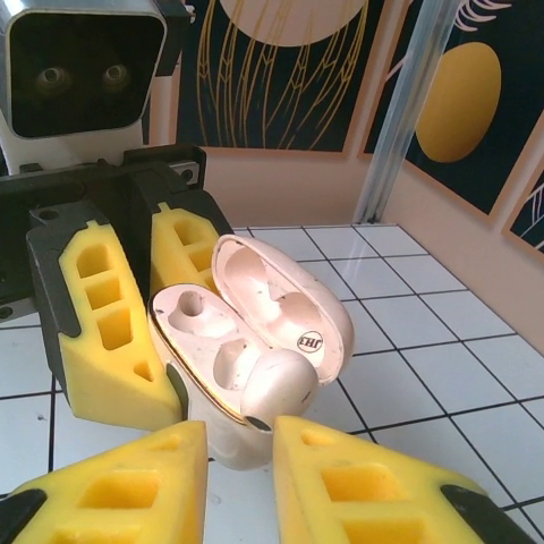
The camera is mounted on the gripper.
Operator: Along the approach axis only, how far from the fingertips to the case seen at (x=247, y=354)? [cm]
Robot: Around 2.6 cm.
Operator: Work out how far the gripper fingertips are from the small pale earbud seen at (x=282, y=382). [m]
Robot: Around 0.016 m.
